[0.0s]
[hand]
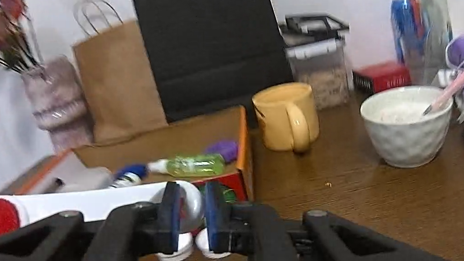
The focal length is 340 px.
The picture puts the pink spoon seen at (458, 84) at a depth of 12.1 inches.
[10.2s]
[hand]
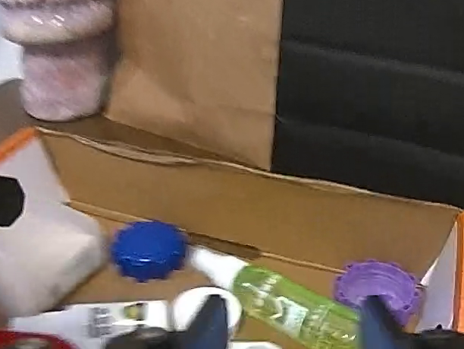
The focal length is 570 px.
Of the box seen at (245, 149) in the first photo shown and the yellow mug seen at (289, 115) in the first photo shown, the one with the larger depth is the yellow mug.
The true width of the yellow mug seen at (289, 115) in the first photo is 3.5 inches.
